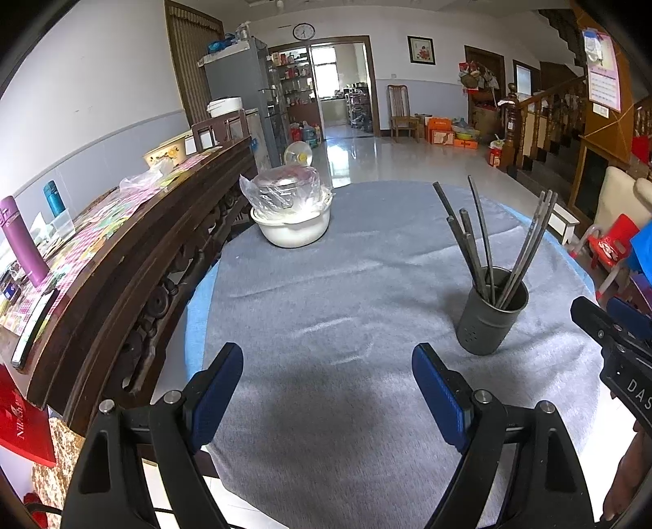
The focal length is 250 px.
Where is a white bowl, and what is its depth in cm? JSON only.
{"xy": [281, 234], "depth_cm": 50.9}
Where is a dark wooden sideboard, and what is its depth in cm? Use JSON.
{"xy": [139, 294], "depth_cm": 33.2}
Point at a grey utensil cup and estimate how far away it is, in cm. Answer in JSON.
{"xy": [483, 327], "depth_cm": 26.2}
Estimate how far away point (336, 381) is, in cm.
30.9
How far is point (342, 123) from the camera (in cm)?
455.0
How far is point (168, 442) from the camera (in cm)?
4.9
